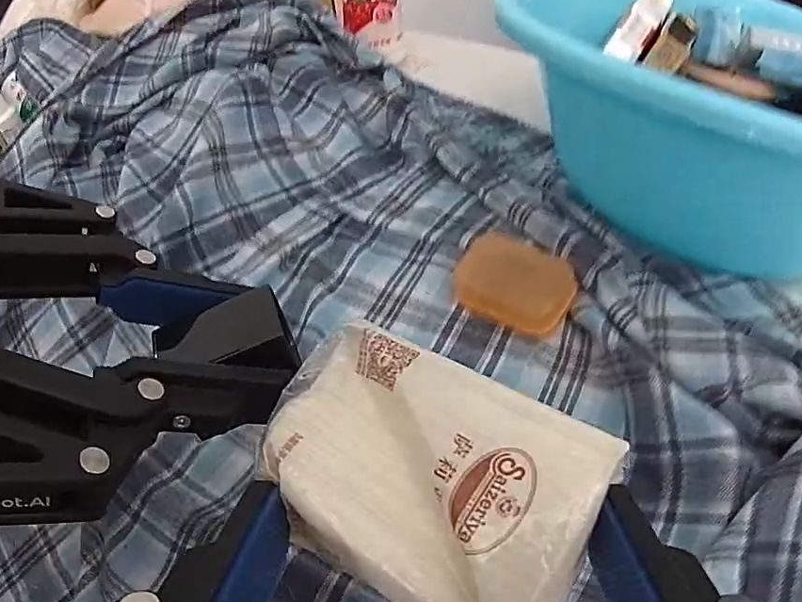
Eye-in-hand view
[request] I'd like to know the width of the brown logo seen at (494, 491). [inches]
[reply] 0.8 inches
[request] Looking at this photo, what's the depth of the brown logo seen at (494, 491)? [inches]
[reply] 4.3 inches
